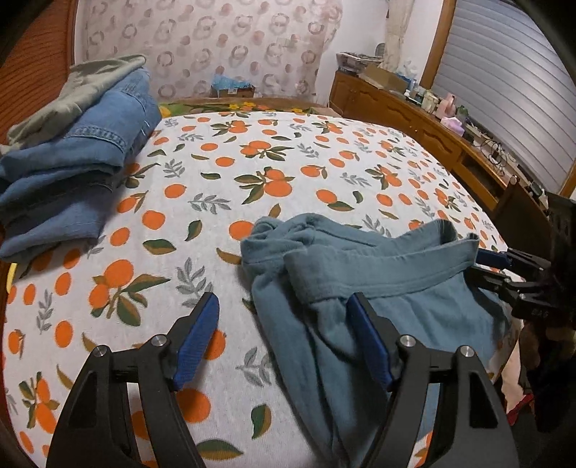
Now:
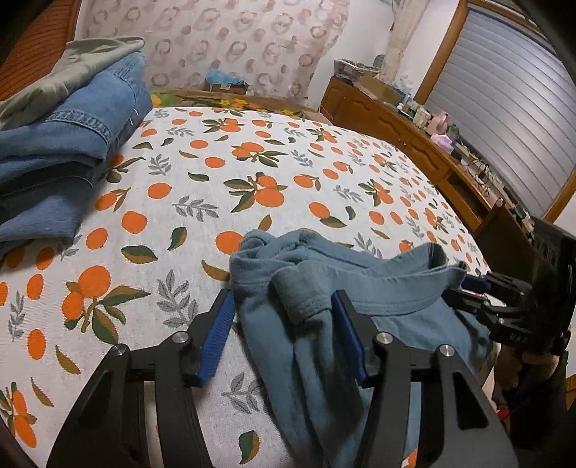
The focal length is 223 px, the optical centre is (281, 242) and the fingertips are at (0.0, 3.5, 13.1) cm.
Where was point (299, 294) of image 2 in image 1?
[308, 278]
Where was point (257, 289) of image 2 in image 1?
[267, 267]
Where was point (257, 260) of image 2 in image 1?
[265, 240]
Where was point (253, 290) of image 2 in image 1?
[263, 268]
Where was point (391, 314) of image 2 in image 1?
[403, 293]
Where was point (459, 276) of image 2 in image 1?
[471, 249]
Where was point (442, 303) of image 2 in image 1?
[460, 280]
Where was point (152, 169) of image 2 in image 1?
[167, 173]
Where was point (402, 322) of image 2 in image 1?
[415, 299]
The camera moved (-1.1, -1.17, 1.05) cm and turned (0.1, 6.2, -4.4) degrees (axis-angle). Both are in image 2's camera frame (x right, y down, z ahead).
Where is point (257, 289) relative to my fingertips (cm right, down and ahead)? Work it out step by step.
Same point in image 1: (267, 267)
Lens distortion: small
With the camera's turn undone = (267, 267) rotated by (-0.1, -6.2, 4.4) degrees = (241, 266)
Disparity in y = 266 - 289 = -23 px
Pixels from centre = 266 - 242 = 24 px
Depth = (focal length * move down - pixels from centre * move ahead) / disparity = (223 * (-1.17) - 24 * 1.05) / (-23) = (-260.91 - 25.2) / (-23) = -286.11 / (-23) = 12.4 cm
Right of the camera = (x - centre x) * depth / focal length = (257 - 281) * 12.4 / 223 = -1.3 cm
Down from the camera = (y - centre y) * depth / focal length = (289 - 242) * 12.4 / 223 = 2.6 cm
Offset = (right, down, depth) - fingertips = (-1.3, 2.6, 12.4) - (0.0, 3.5, 13.1) = (-1.3, -0.9, -0.7) cm
Between the fingers? yes
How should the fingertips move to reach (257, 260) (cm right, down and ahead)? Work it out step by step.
Same point in image 1: (265, 240)
Lens distortion: small
With the camera's turn undone = (265, 240) rotated by (-0.1, -6.2, 4.4) degrees = (241, 238)
Disparity in y = 238 - 260 = -22 px
Pixels from centre = 238 - 242 = -4 px
Depth = (focal length * move down - pixels from centre * move ahead) / disparity = (223 * (-1.17) - (-4) * 1.05) / (-22) = (-260.91 - (-4.2)) / (-22) = -256.71 / (-22) = 11.7 cm
Right of the camera = (x - centre x) * depth / focal length = (257 - 281) * 11.7 / 223 = -1.3 cm
Down from the camera = (y - centre y) * depth / focal length = (260 - 242) * 11.7 / 223 = 0.9 cm
Offset = (right, down, depth) - fingertips = (-1.3, 0.9, 11.7) - (0.0, 3.5, 13.1) = (-1.3, -2.6, -1.4) cm
Between the fingers? no
